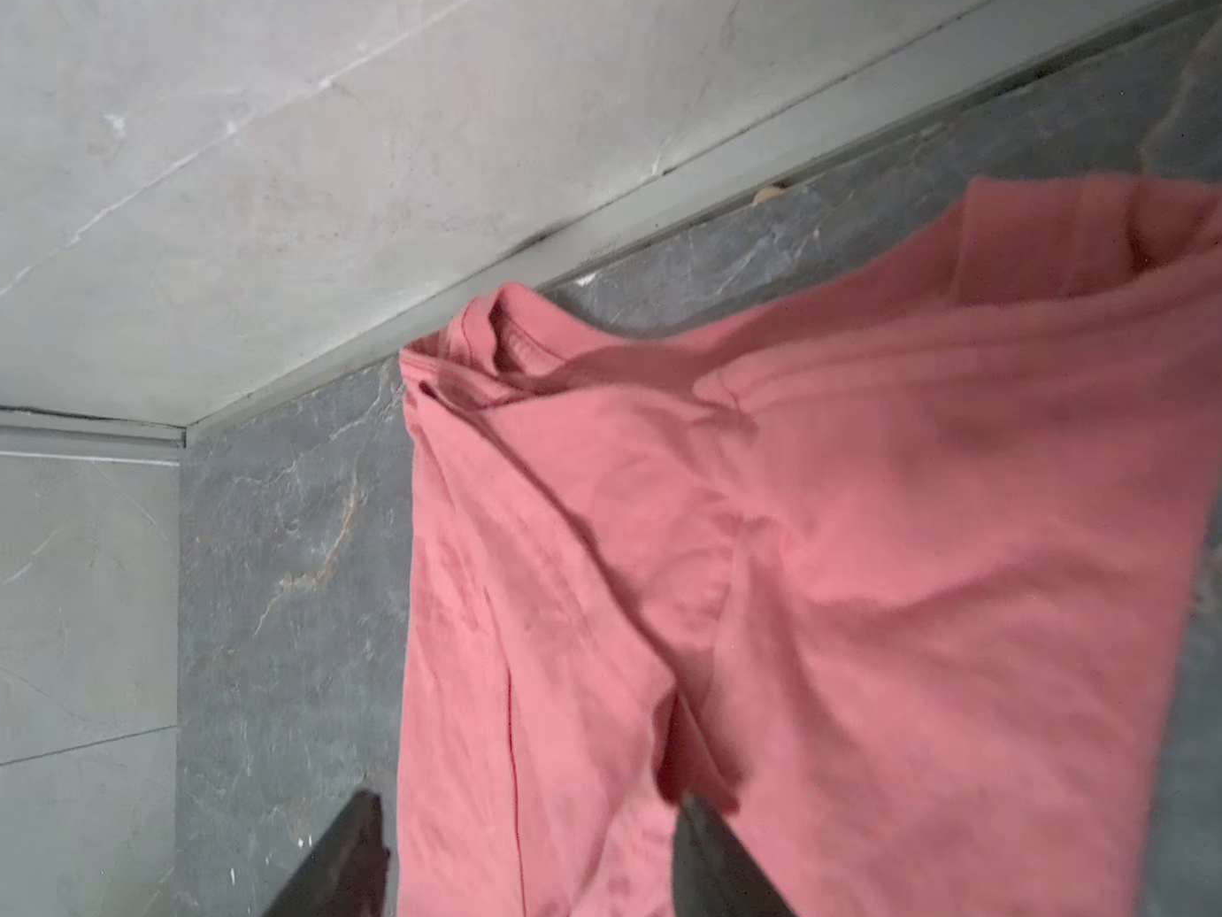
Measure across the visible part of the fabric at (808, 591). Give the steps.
Physical size ≈ 25.8 cm
Edges: (413, 589), (1189, 594)
Size in the image = √((1189 − 413)² + (594 − 589)²) = 776 px
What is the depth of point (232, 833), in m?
0.46
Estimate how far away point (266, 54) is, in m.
0.17
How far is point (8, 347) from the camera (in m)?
0.39
